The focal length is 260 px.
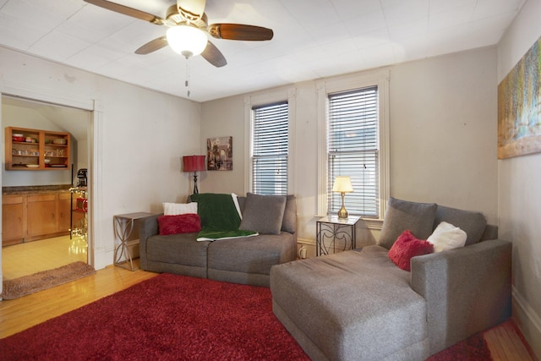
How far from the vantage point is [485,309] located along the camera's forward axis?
6.07ft

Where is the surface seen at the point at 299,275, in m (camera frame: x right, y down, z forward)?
(0.22, 0.70, 1.91)

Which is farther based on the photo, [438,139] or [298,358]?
[438,139]

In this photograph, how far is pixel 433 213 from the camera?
93.7 inches

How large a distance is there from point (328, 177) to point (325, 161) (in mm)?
214

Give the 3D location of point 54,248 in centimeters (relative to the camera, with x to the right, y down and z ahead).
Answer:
(-347, 109, 415)

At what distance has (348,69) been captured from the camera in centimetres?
310

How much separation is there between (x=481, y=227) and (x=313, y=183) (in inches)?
71.1

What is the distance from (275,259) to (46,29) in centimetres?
292

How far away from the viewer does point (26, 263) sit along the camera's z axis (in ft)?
11.4

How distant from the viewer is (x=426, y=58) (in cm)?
280

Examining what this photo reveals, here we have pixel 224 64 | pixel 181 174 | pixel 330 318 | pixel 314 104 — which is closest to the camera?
pixel 330 318

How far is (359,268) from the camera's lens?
6.59ft

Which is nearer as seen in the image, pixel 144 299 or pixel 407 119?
pixel 144 299

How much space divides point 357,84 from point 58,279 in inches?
163

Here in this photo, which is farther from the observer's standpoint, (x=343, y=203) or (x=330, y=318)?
(x=343, y=203)

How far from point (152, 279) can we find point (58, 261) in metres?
1.71

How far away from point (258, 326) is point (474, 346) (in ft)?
4.86

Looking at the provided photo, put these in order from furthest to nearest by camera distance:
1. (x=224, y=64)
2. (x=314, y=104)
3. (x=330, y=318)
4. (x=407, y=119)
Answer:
1. (x=314, y=104)
2. (x=407, y=119)
3. (x=224, y=64)
4. (x=330, y=318)

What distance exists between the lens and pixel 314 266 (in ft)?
6.77

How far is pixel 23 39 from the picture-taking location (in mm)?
2357

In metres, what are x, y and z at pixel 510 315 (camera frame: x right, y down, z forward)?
(1.91, 1.08, 2.06)

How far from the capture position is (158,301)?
2.39 metres
